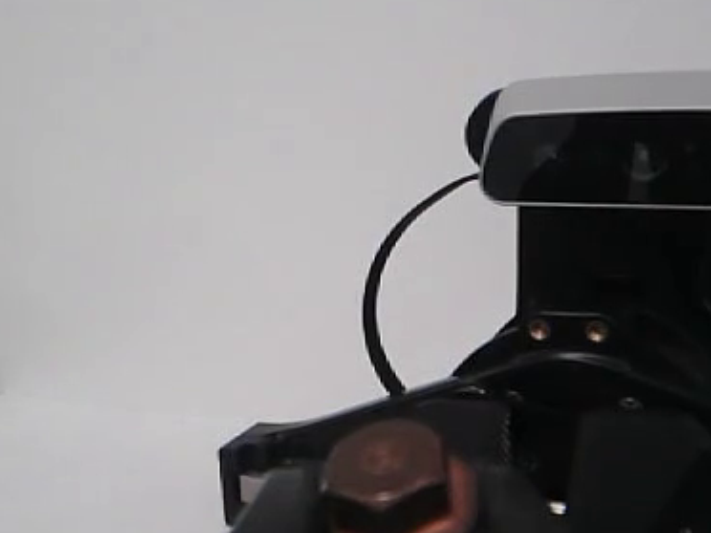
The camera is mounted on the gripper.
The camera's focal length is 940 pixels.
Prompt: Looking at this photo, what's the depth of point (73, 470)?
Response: 74.2 centimeters.

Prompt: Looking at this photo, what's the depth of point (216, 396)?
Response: 83.1 centimeters.

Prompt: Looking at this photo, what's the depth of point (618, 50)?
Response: 69.6 centimeters.

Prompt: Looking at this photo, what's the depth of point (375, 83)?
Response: 74.0 centimeters.

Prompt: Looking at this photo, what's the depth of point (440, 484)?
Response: 10.2 centimeters.

